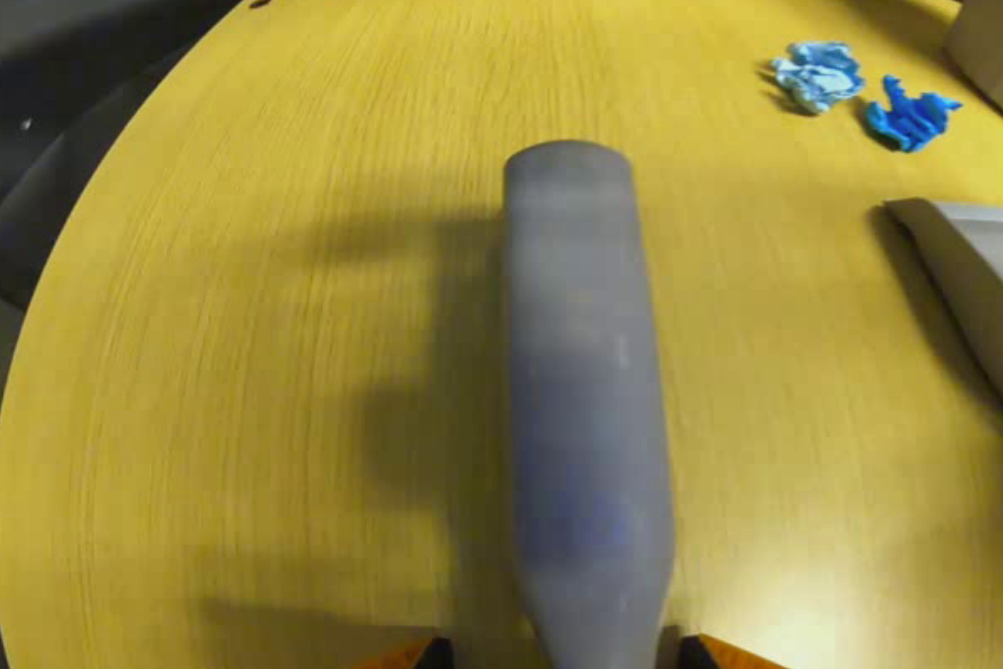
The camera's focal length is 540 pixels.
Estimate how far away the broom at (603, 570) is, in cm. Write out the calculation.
Actual size ≈ 3.1 cm
Opposite edges: (519, 573), (672, 568)
Size in the image = √((672 − 519)² + (573 − 568)²) = 153 px
Depth = focal length × actual size ÷ size in the image = 540 × 3.1 ÷ 153 = 10.9 cm
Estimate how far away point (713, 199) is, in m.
0.181
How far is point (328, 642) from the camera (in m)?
0.134
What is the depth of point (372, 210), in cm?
17.9
